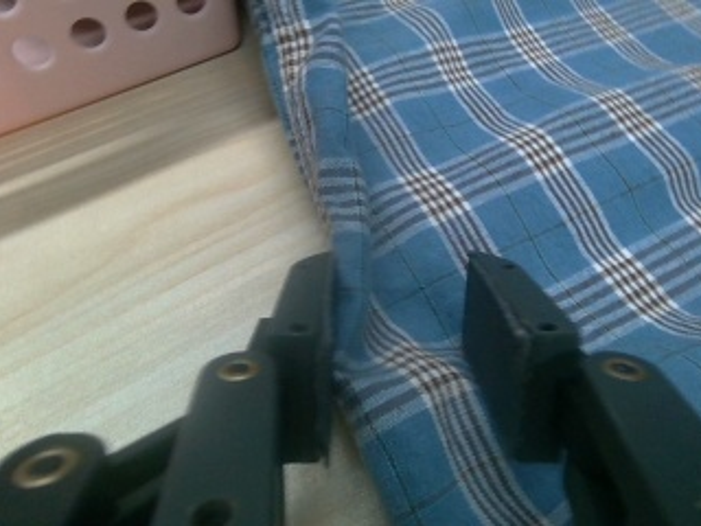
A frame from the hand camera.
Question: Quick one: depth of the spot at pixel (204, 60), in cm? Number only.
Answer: 16.5

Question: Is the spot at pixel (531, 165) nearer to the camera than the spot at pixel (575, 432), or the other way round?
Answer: spot at pixel (575, 432)

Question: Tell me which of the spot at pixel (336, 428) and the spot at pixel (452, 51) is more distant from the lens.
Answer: spot at pixel (452, 51)

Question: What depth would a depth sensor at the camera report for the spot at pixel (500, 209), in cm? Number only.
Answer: 11.9

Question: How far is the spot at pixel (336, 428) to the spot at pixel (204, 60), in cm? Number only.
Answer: 13.4

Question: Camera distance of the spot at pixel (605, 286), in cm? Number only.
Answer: 10.7

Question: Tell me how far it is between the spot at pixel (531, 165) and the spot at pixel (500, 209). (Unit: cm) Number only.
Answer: 1.9

